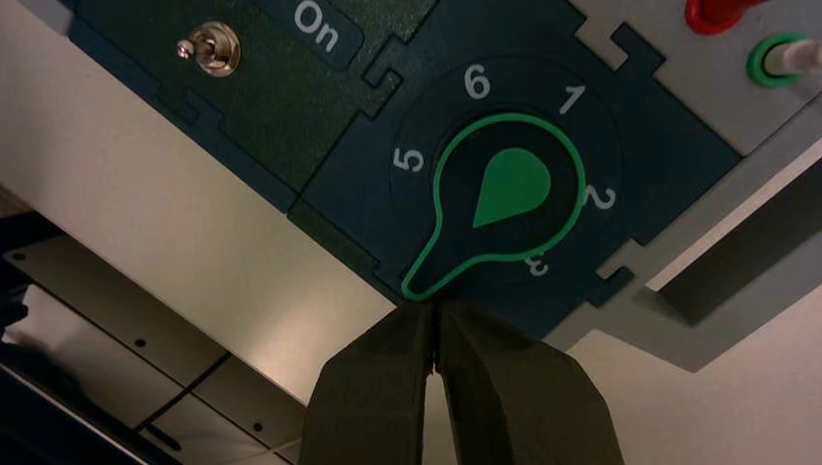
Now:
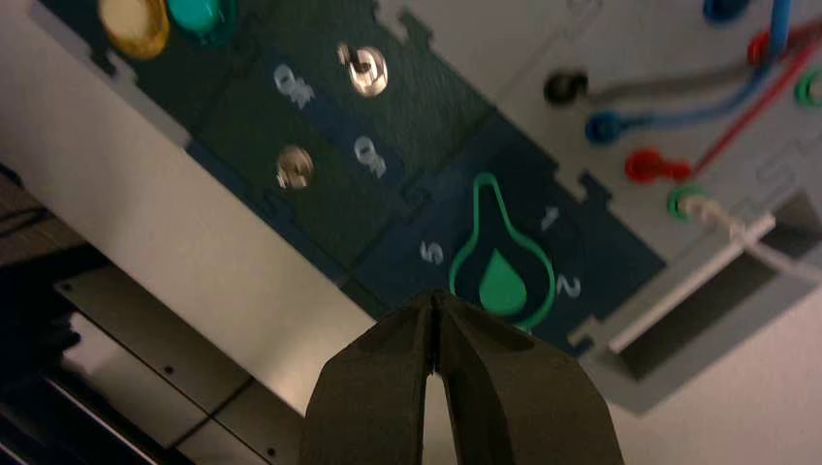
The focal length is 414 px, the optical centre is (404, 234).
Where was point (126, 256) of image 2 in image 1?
[60, 209]
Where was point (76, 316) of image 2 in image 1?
[32, 288]
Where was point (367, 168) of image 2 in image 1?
[313, 39]
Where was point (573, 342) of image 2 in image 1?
[602, 274]
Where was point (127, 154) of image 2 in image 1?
[43, 82]
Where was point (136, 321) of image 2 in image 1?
[102, 292]
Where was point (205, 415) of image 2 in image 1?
[181, 388]
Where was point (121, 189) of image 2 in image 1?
[43, 127]
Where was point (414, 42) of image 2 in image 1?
out of view
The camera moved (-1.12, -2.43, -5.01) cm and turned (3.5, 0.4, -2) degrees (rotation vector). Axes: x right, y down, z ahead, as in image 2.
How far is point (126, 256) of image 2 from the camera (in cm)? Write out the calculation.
Match in image 1: (60, 209)
Lens distortion: small
With the camera's turn undone = (60, 209) rotated by (-3.5, -0.4, 2) degrees = (57, 222)
Shift in x = 57 − 126 = -69 px
Pixels from centre = 57 − 404 = -347 px
Depth = (focal length × move right − pixels from centre × move ahead) ÷ shift = (414 × (-1.12) − (-347) × (-5.01)) ÷ (-69) = (-463.68 − 1738.47) ÷ (-69) = -2202.15 ÷ (-69) = 31.9 cm
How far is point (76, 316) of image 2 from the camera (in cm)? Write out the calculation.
Match in image 1: (32, 288)
Lens distortion: small
With the camera's turn undone = (32, 288) rotated by (-3.5, -0.4, 2) degrees = (21, 301)
Shift in x = 21 − 76 = -55 px
Pixels from centre = 21 − 404 = -383 px
Depth = (focal length × move right − pixels from centre × move ahead) ÷ shift = (414 × (-1.12) − (-383) × (-5.01)) ÷ (-55) = (-463.68 − 1918.83) ÷ (-55) = -2382.51 ÷ (-55) = 43.3 cm
